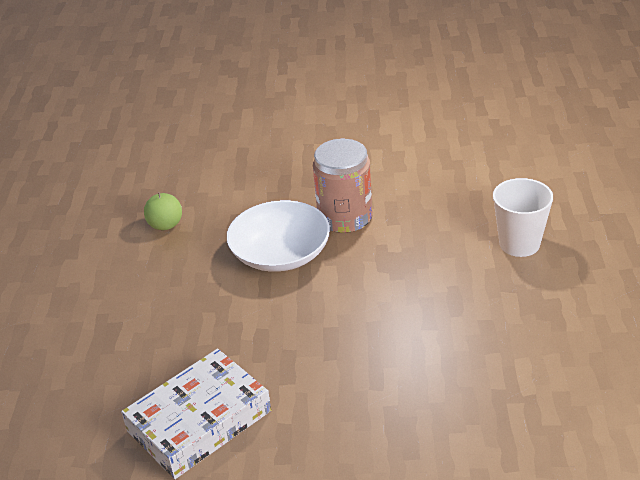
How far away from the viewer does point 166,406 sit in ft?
4.105

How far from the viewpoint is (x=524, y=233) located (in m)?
1.449

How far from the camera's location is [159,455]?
121.2 centimetres

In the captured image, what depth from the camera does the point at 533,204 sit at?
4.907ft

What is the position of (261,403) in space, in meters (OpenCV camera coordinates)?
(-0.075, 0.210, 1.263)

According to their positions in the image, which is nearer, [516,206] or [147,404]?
[147,404]

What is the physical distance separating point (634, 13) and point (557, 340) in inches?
39.33

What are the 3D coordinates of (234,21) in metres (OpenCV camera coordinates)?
(-0.189, -0.483, 2.169)

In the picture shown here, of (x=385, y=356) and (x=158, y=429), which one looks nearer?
(x=158, y=429)

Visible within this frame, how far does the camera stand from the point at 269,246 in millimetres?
1544

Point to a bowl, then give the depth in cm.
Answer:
[278,235], 156.4 cm

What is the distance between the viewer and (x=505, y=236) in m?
1.470

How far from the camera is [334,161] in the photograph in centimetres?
149.5

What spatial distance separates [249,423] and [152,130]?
76.2 centimetres

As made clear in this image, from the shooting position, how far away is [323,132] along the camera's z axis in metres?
1.794

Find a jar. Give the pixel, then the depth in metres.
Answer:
(343, 184), 1.495 metres

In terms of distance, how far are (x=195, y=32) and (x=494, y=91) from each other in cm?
68.7

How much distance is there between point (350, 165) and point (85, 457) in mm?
570

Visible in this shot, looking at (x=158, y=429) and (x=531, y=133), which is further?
(x=531, y=133)
